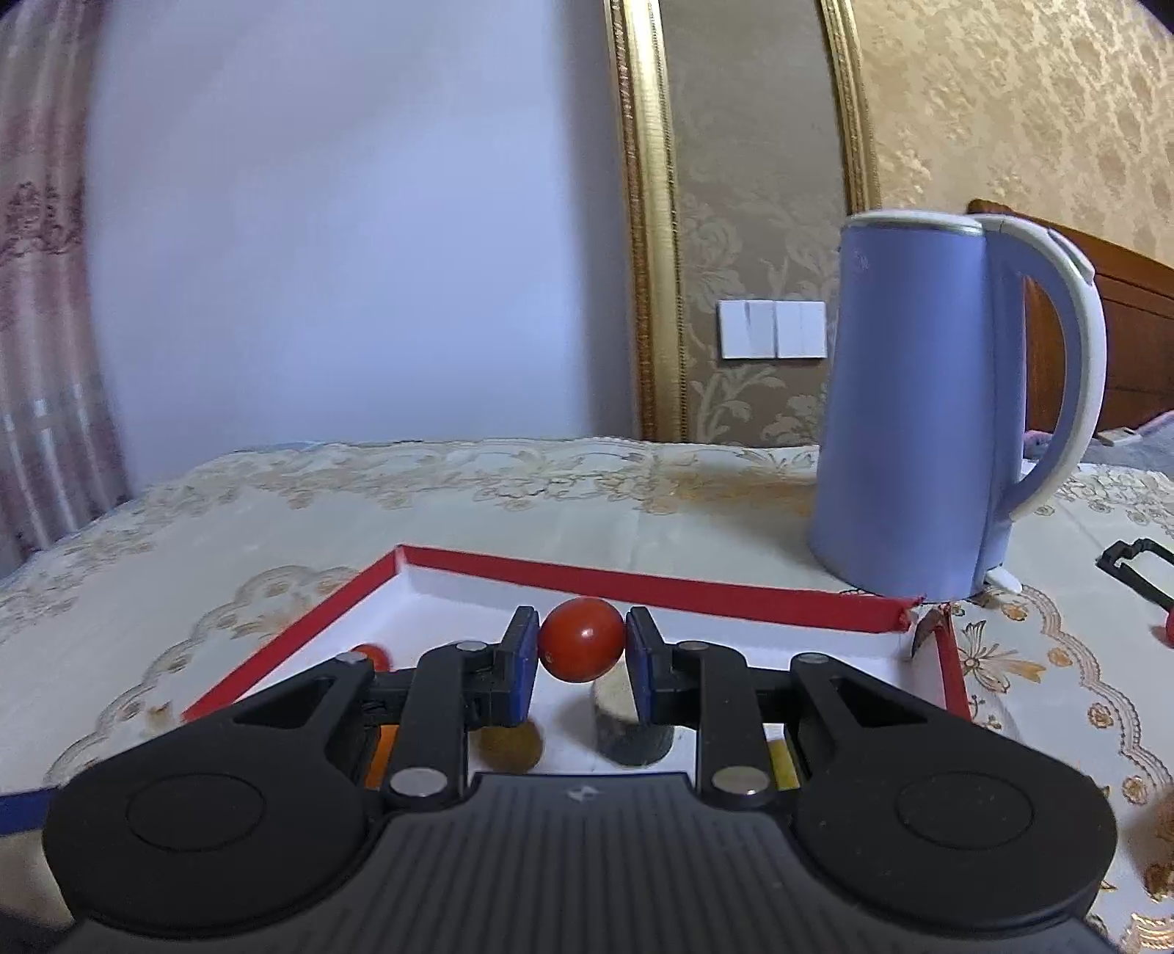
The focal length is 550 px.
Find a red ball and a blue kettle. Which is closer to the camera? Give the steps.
Red ball: at (580, 637), depth ≈ 12.7 cm
Blue kettle: at (923, 488), depth ≈ 27.2 cm
Comparison: 12.7 < 27.2
Answer: red ball
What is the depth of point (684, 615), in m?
0.281
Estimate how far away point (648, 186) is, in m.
0.707
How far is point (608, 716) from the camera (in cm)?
20.1
